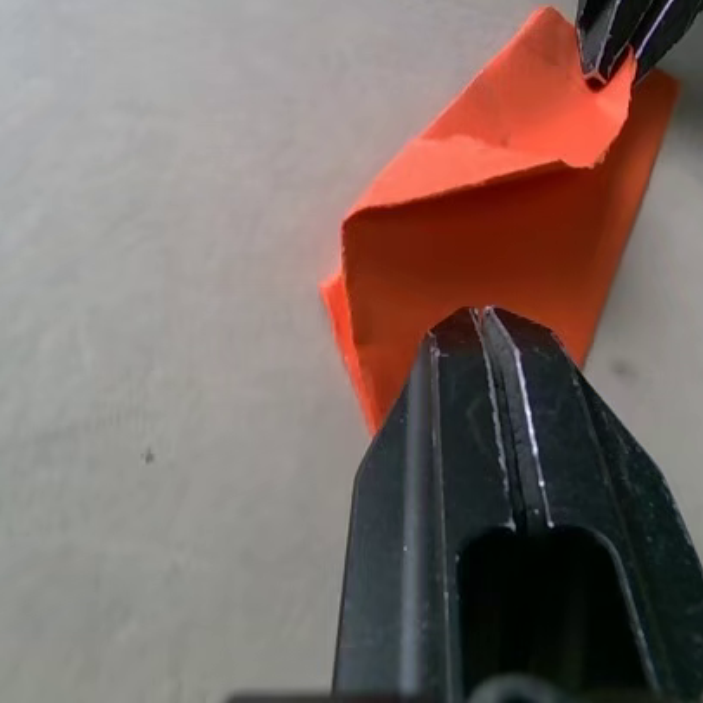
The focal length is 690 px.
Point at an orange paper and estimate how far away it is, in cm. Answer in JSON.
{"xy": [506, 208], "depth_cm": 12.2}
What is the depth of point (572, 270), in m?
0.123
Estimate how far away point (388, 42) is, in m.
0.149
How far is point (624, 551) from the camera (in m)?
0.057
